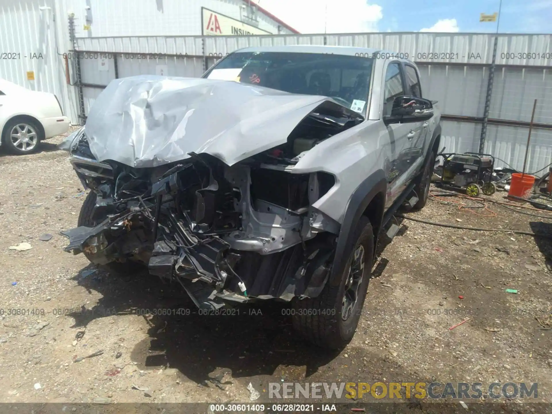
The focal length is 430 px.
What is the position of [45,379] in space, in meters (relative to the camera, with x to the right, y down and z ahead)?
(-1.45, 1.09, 2.71)

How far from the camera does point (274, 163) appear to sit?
250 cm

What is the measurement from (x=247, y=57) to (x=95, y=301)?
270 cm

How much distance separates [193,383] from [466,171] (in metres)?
6.36

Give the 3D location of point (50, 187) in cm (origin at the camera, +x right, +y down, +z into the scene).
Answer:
(-349, -30, 661)

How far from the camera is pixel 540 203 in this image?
687 cm

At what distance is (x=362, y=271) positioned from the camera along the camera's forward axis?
326cm

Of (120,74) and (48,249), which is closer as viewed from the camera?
(48,249)

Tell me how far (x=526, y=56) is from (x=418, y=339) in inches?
276

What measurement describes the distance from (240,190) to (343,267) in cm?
77

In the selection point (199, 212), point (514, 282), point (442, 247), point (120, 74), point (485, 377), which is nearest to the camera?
point (199, 212)

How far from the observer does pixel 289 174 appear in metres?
2.48

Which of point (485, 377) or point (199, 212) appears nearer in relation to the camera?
point (199, 212)

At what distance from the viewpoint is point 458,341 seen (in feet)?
10.8

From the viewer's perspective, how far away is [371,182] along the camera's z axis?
2893 mm

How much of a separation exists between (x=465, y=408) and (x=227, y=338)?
5.37ft

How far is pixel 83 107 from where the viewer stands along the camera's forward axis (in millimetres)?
13016

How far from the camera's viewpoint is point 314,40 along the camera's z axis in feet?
30.9

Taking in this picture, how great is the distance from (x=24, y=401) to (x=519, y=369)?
10.6 feet

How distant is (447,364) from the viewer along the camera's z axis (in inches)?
119

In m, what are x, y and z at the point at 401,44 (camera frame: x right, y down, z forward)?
(2.57, -3.34, 8.80)

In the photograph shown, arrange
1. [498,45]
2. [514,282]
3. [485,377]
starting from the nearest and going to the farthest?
[485,377] < [514,282] < [498,45]

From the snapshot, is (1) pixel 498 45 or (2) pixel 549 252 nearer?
(2) pixel 549 252
